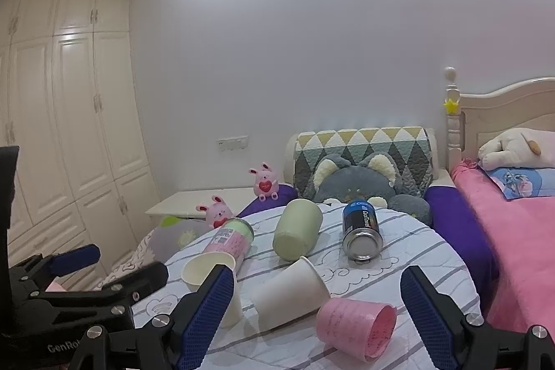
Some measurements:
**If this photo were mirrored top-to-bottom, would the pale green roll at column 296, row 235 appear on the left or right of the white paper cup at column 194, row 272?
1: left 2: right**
2

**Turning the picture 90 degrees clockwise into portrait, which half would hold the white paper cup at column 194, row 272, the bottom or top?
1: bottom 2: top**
2

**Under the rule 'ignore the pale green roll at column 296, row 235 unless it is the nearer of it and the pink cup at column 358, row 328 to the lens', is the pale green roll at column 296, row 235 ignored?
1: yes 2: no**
1

